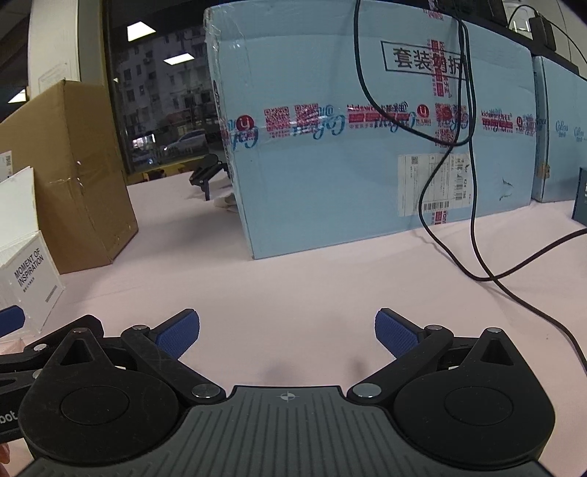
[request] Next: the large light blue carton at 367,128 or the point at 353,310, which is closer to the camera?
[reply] the point at 353,310
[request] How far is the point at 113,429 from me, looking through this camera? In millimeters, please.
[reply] approximately 38 millimeters
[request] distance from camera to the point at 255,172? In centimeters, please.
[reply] approximately 26.3 centimeters
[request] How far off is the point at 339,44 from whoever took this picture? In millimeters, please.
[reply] approximately 217 millimeters
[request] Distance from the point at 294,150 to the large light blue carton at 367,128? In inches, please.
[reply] approximately 3.2 inches
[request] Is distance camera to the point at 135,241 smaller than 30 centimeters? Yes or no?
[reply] no
